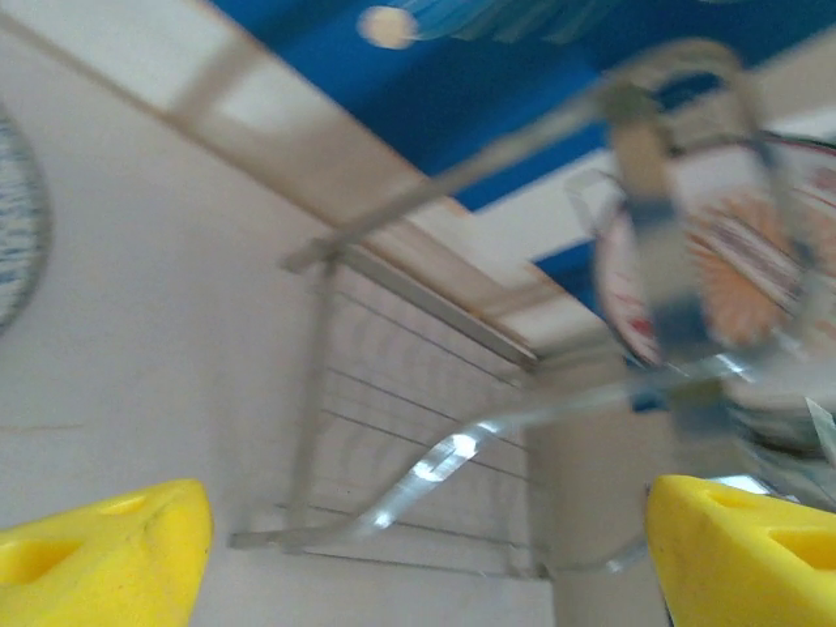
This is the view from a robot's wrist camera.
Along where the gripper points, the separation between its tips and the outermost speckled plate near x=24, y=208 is 10.1 inches.
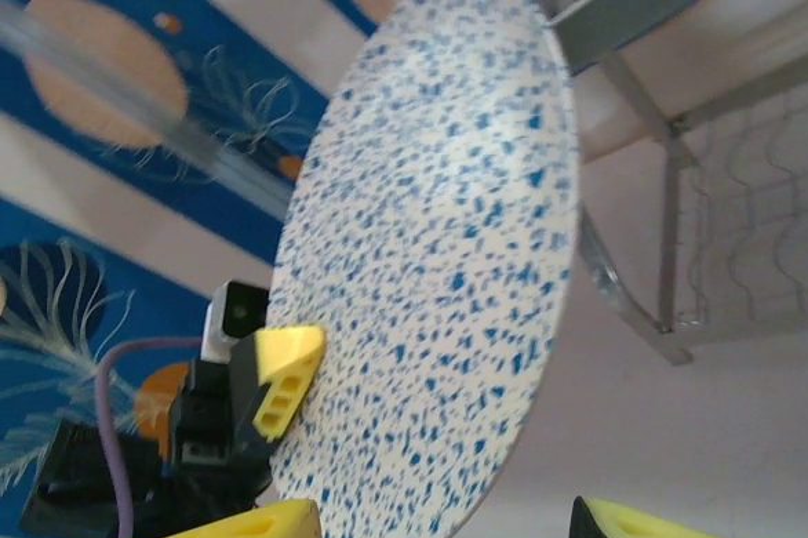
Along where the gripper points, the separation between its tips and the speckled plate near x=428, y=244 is 5.5 inches.
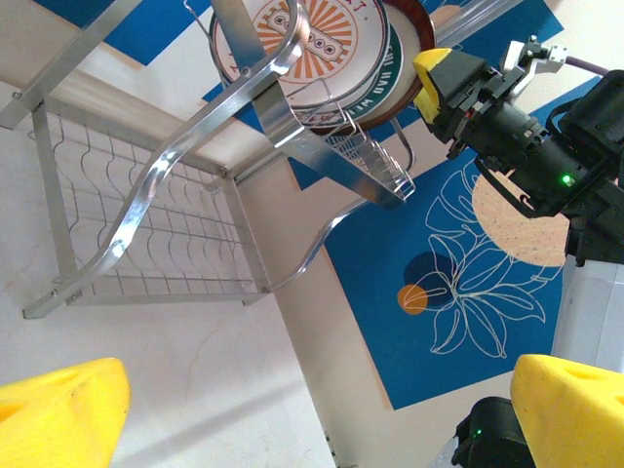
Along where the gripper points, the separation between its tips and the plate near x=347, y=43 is 14.2 inches.
